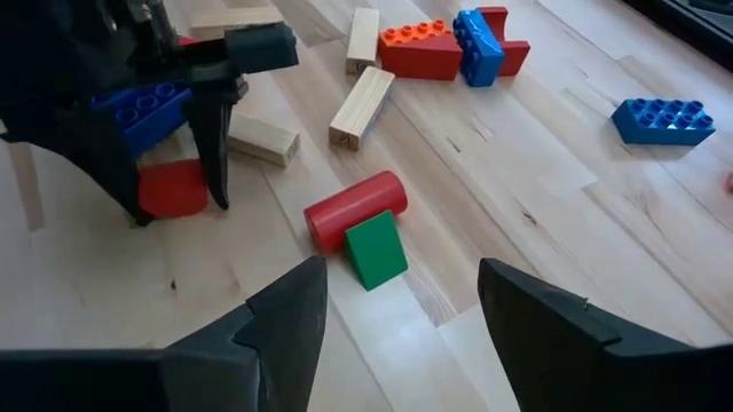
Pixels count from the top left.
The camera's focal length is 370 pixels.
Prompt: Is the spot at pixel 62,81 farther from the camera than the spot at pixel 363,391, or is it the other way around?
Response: The spot at pixel 363,391

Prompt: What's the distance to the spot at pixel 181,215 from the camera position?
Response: ~0.236 m

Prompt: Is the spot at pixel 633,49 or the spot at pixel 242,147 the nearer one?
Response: The spot at pixel 242,147

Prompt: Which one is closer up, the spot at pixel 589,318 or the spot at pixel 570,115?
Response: The spot at pixel 589,318

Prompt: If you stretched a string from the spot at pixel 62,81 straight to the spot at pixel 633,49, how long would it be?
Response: ~0.467 m

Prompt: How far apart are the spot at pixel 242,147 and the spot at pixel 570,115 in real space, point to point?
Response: ~0.271 m

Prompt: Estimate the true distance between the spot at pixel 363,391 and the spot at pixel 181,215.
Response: ~0.154 m

